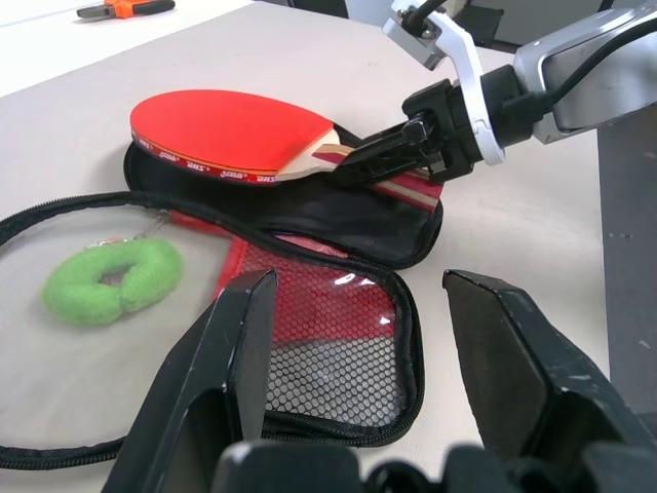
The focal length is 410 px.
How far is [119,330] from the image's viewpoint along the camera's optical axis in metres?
0.222

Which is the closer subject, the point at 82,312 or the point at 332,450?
the point at 332,450

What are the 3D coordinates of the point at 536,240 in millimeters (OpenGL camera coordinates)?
(158, 6, -308)

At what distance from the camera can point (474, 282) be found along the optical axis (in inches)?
3.51

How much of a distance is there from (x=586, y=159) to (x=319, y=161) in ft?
0.915

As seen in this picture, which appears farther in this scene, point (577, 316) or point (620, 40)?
point (577, 316)

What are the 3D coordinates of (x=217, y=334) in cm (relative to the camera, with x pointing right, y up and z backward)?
(-1.9, -1.4, -6.8)

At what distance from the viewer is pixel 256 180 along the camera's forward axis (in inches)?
10.96

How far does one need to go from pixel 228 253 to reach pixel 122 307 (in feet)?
0.220

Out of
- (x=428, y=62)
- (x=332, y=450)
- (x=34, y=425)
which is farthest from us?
(x=428, y=62)

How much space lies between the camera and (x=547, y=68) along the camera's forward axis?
0.216m

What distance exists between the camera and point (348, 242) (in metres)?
0.273

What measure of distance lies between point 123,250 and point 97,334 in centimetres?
5.4

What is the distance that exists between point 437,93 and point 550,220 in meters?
0.159

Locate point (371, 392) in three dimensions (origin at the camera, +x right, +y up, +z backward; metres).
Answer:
(0.022, -0.074, -0.209)

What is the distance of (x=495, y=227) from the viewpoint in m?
0.316

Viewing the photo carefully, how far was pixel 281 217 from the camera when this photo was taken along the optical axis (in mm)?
289

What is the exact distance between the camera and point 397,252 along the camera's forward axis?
0.275 m

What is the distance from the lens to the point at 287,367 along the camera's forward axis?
0.703 ft

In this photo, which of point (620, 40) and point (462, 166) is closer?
point (620, 40)

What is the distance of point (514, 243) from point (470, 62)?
14.2 centimetres

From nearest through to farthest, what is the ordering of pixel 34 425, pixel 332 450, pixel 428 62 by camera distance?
pixel 332 450 < pixel 34 425 < pixel 428 62

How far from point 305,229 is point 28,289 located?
0.172 m
